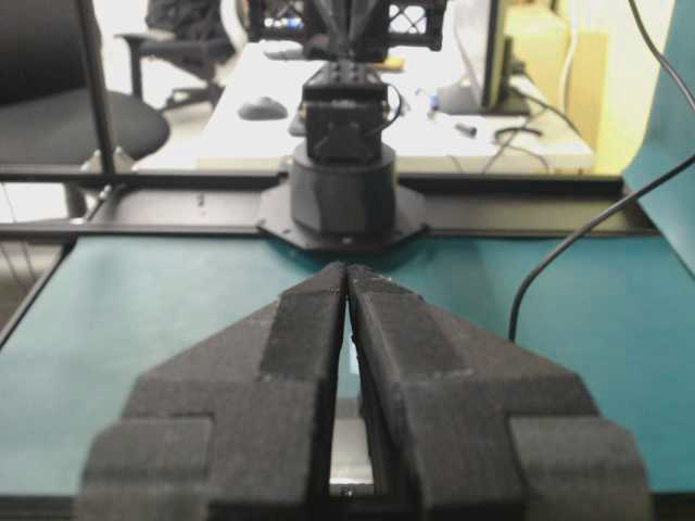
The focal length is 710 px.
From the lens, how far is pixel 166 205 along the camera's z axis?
33.26 inches

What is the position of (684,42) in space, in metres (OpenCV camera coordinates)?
(0.304, -0.201, 0.626)

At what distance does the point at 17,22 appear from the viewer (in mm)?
1712

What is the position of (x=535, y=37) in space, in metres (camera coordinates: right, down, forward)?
(0.460, -0.553, 1.682)

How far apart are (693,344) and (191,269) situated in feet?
1.585

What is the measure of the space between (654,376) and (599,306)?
106 millimetres

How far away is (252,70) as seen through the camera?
56.04 inches

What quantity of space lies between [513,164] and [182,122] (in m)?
2.016

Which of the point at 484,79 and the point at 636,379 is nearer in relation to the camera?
the point at 636,379

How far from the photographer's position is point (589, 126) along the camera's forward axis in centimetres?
177.5

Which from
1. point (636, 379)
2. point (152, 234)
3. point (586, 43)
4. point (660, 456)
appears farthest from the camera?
point (586, 43)

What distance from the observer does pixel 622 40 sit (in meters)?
1.594

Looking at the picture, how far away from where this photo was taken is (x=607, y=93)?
5.559 ft

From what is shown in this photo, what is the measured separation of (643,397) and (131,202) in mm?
597

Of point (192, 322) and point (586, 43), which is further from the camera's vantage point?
point (586, 43)

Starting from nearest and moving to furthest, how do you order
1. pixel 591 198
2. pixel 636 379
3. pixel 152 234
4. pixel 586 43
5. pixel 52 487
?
pixel 52 487 < pixel 636 379 < pixel 152 234 < pixel 591 198 < pixel 586 43

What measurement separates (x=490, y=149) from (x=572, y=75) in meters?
0.761

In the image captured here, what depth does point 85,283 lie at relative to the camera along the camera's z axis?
0.683 metres

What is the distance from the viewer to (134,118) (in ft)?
5.602

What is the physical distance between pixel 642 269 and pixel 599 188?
182 mm

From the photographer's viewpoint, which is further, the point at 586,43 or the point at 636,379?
the point at 586,43

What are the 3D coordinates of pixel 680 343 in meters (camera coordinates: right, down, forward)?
(0.307, 0.068, 0.642)

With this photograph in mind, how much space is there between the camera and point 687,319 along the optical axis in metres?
0.678
